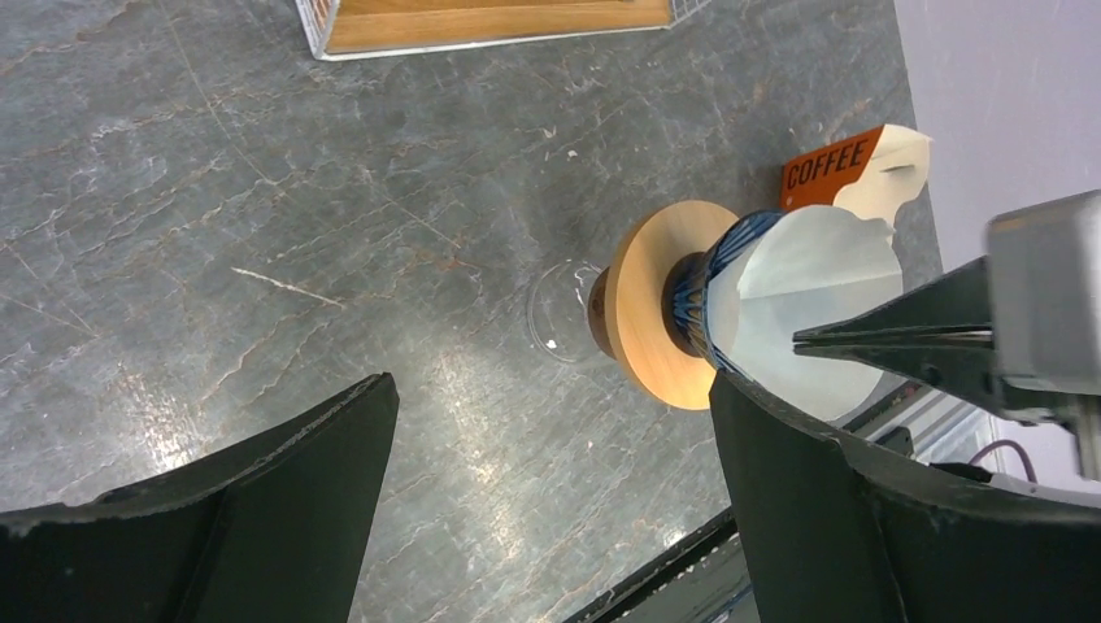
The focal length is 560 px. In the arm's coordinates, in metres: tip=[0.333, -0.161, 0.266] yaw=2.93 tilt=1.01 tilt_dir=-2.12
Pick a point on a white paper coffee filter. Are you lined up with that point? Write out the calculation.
White paper coffee filter: pixel (816, 273)
Spot straight below the gripper: (376, 355)
Offset right in the picture ≈ 0.152 m
Offset up in the picture ≈ 0.041 m
Picture right, in the arm's axes = (cos(yaw), sin(yaw)) = (cos(2.93), sin(2.93)) = (-0.978, 0.210)
Picture up, in the arm's axes = (-sin(yaw), cos(yaw)) = (-0.210, -0.978)
Move = offset right × picture right + offset up × picture up = 0.152 × (-0.978, 0.210) + 0.041 × (-0.210, -0.978) = (-0.157, -0.008) m
Goal = tip + move = (0.333, -0.161) + (-0.157, -0.008) = (0.176, -0.169) m
Length of the move = √((-0.157)² + (-0.008)²) = 0.157 m
Lined up (within 0.02 m)? 0.157 ≥ 0.02, so no
